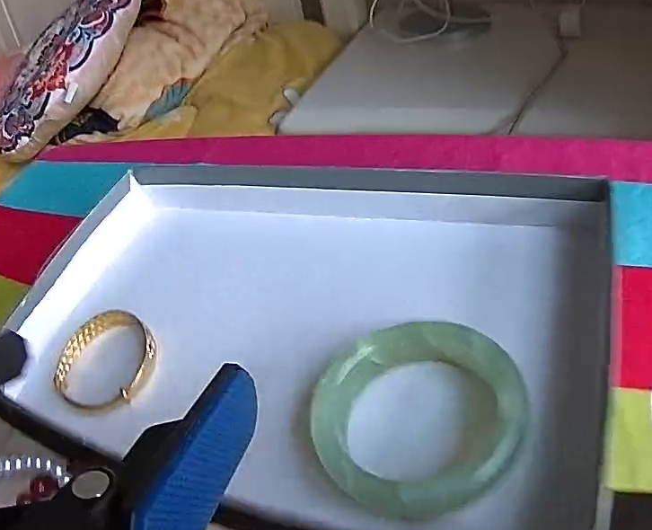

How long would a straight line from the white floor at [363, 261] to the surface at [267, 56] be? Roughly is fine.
I get 70 centimetres.
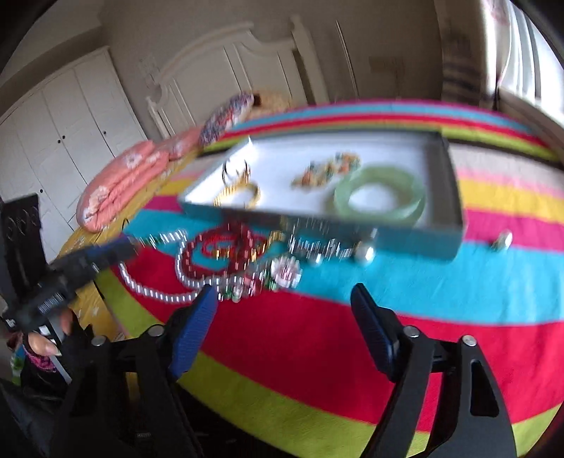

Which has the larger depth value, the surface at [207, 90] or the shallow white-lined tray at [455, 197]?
The surface at [207, 90], I'd say.
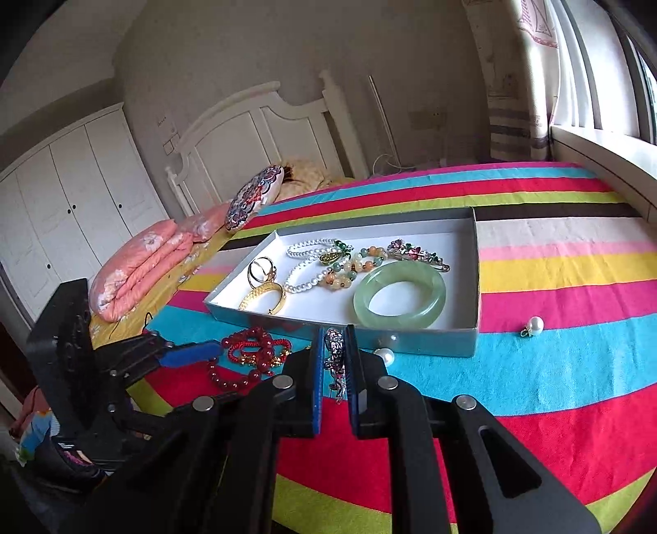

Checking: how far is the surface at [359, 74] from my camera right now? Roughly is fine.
Estimated at 88 centimetres.
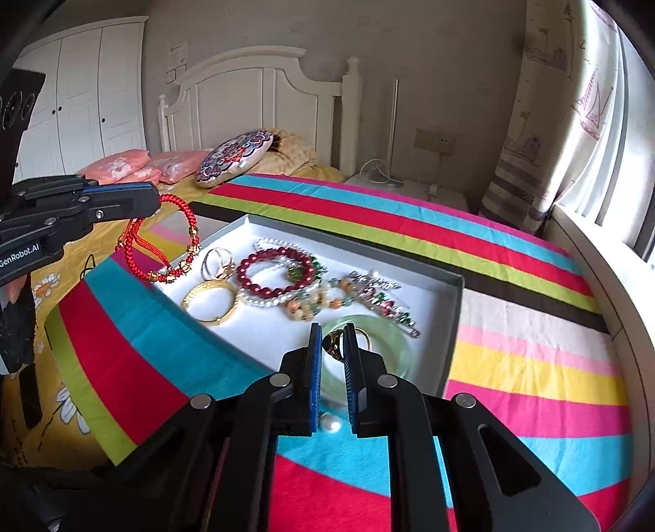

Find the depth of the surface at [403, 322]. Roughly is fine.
Somewhere near 22 centimetres.
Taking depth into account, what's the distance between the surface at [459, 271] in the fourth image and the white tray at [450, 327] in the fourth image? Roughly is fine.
It's about 13 centimetres.
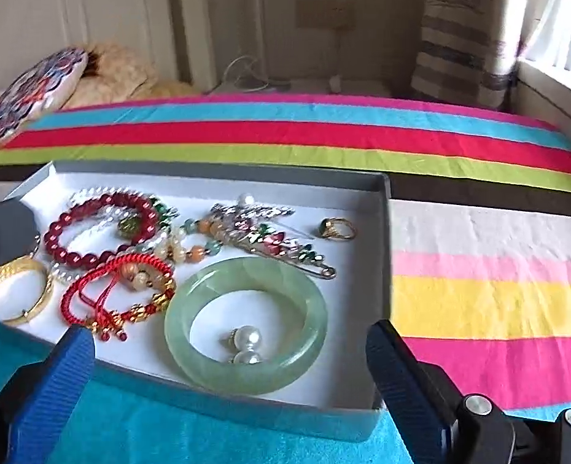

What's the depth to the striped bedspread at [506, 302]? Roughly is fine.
Depth: 20 centimetres.
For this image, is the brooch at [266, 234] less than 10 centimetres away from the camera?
no
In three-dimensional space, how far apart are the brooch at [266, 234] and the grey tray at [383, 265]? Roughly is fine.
Just about 8 centimetres.
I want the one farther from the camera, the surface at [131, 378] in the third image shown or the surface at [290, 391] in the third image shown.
I'd go with the surface at [131, 378] in the third image shown.
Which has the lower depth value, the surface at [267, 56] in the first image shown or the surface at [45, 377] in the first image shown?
Closer: the surface at [45, 377] in the first image shown
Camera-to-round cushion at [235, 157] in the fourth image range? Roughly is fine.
Its depth is about 85 centimetres.
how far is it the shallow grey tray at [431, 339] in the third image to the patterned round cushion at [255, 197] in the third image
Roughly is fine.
The distance is about 97 centimetres.
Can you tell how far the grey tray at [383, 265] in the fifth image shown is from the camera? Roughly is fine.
Close to 19 centimetres.
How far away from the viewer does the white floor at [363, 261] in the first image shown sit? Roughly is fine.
The white floor at [363, 261] in the first image shown sits about 27 centimetres away.
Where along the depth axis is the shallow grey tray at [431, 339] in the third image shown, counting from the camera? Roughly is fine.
The camera is 15 centimetres from the shallow grey tray at [431, 339] in the third image shown.
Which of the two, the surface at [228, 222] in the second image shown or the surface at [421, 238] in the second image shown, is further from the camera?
Probably the surface at [228, 222] in the second image shown.
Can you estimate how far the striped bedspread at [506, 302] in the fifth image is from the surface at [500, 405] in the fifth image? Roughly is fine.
About 7 centimetres.
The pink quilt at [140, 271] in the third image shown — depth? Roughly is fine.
The pink quilt at [140, 271] in the third image shown sits about 104 centimetres away.
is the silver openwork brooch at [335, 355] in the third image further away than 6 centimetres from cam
yes
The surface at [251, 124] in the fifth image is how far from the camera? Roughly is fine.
Depth: 42 centimetres.
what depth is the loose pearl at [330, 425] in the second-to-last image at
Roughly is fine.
Around 15 centimetres.
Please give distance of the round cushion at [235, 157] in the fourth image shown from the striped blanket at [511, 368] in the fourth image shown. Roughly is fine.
Close to 100 centimetres.
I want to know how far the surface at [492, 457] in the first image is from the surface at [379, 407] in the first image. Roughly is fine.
6 centimetres or so.
